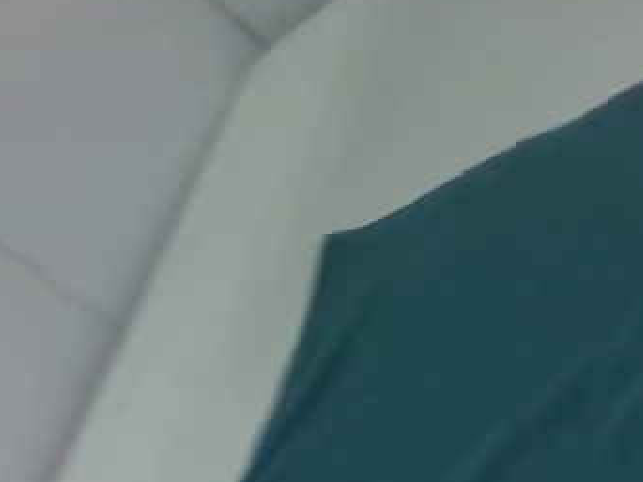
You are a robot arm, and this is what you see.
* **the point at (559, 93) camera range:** 0.680 meters
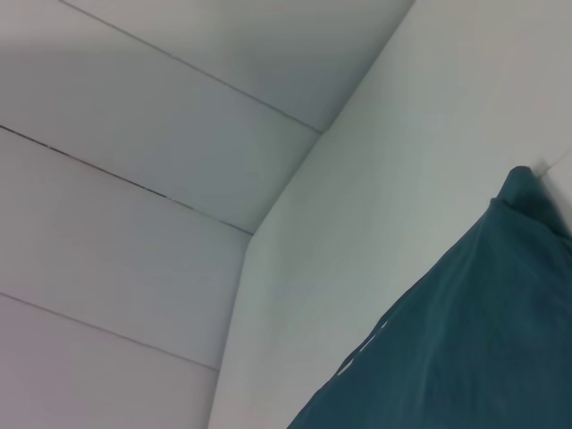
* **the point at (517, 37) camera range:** 0.550 meters
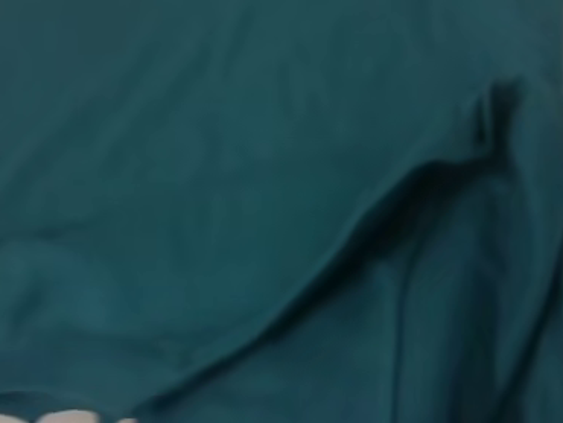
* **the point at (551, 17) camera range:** 0.356 meters
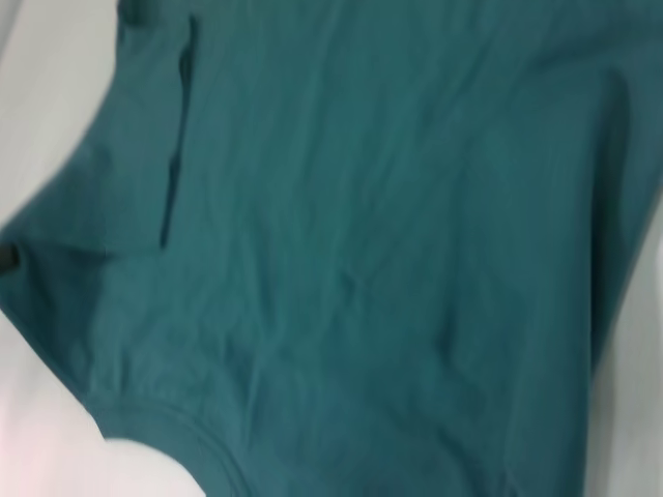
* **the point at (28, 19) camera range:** 0.748 meters
